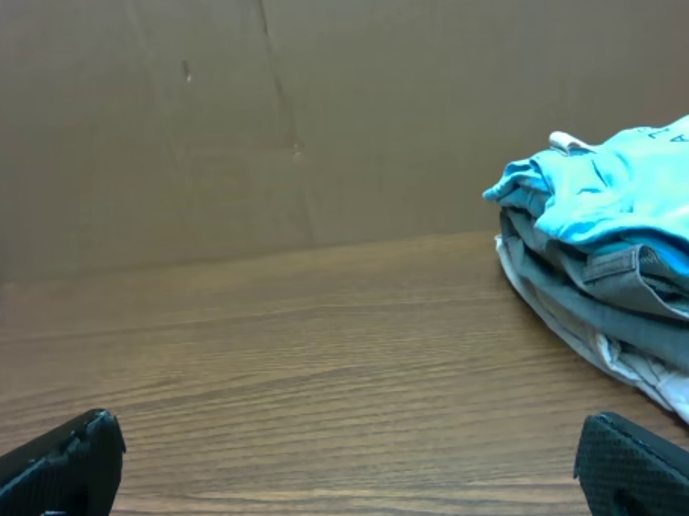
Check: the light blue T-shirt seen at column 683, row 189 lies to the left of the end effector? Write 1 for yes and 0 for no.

0

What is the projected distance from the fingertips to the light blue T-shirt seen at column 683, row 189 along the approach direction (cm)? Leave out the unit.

27.6

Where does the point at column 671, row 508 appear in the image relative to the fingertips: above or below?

below

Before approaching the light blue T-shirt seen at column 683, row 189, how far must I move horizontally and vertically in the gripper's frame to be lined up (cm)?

24.4 to the right; 3.1 down

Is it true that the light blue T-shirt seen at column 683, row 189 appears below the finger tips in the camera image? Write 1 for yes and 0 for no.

0

